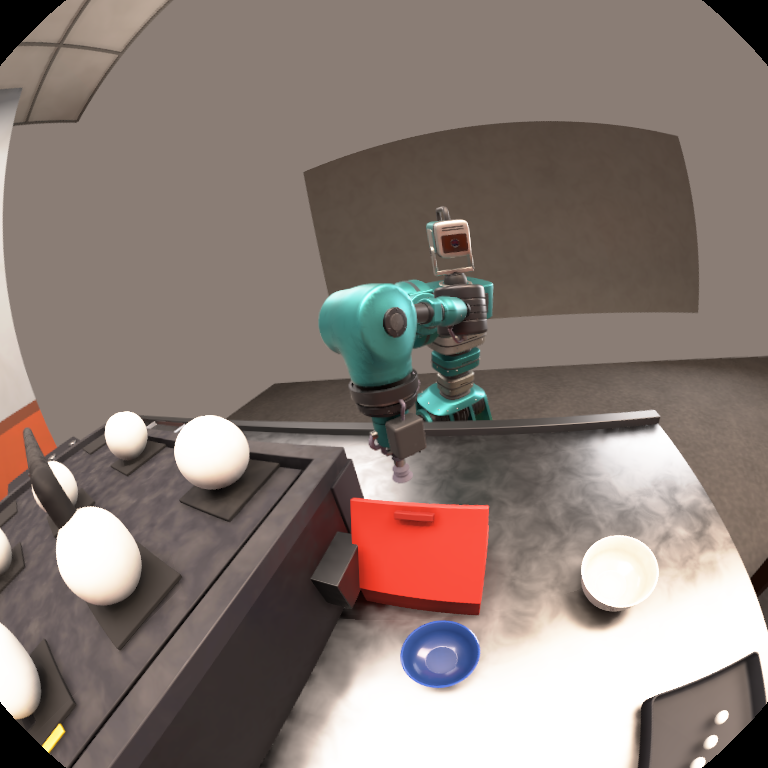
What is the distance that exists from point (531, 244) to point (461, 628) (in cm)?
635.8

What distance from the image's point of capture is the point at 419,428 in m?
0.28

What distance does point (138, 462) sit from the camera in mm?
509

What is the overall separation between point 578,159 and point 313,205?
19.469ft

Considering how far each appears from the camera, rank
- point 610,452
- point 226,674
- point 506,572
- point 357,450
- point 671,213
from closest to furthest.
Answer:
point 226,674 < point 506,572 < point 610,452 < point 357,450 < point 671,213

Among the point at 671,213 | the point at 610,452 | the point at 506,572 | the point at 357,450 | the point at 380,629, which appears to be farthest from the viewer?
the point at 671,213

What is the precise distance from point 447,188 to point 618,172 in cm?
379.2

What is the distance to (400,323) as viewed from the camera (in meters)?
0.26

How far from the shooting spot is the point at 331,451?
43.1cm

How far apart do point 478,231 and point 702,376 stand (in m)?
4.74

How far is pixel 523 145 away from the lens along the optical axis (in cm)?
419.8

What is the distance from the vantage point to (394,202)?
5.53 m

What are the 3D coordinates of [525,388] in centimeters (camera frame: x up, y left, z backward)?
(-4.6, -143.3, -281.5)

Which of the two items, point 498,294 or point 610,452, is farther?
point 498,294

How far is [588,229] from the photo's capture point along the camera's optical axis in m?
4.50

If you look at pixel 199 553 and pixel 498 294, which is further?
pixel 498 294

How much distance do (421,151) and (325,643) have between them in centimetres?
695.3

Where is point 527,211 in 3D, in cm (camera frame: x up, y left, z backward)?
(341.3, -283.9, -480.1)

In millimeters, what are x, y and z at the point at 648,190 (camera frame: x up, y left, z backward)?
(4039, -5521, -3568)

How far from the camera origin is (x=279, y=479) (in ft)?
1.36

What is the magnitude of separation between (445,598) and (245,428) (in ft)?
3.21

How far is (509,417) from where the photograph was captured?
2398mm

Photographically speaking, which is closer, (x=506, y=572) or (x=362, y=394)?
(x=362, y=394)
